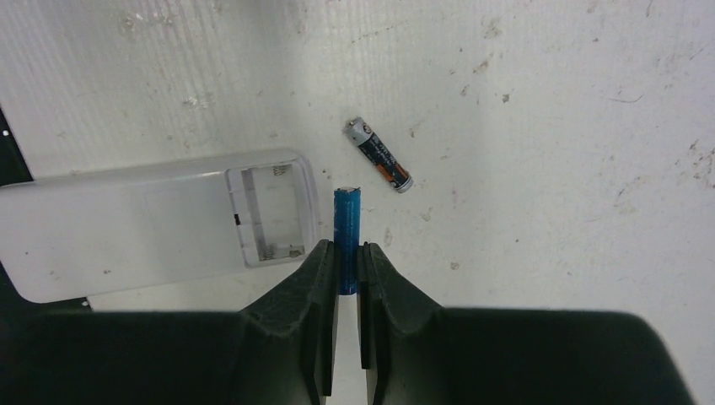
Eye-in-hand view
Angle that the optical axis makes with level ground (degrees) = 68
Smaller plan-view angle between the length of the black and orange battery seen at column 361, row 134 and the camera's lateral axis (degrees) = 49
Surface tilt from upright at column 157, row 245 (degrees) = 88
